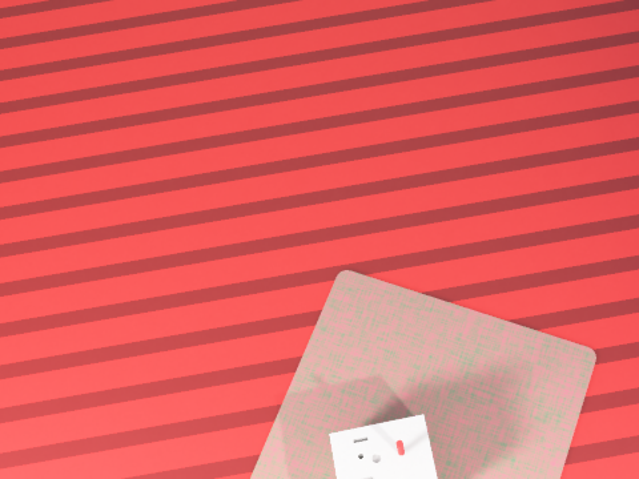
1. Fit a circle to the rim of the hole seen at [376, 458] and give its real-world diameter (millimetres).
10
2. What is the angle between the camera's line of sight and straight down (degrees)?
27
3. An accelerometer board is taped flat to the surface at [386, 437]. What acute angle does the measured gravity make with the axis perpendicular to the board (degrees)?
0
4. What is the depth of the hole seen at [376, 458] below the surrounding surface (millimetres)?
4
